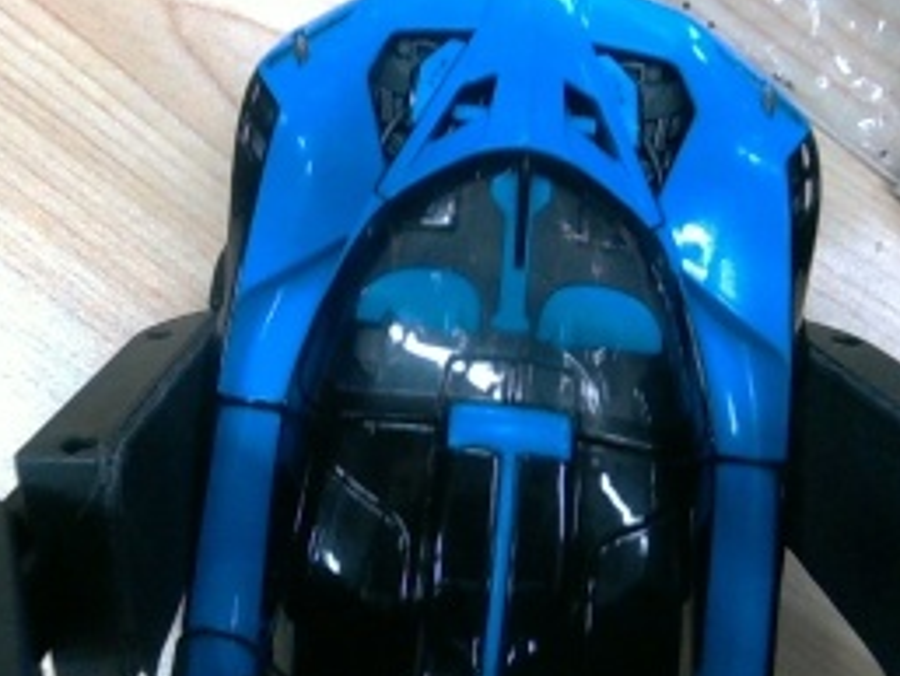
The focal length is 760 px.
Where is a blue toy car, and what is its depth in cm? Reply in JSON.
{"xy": [509, 288], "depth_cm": 7.5}
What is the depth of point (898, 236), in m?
0.109
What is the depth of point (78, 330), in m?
0.108
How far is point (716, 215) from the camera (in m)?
0.080
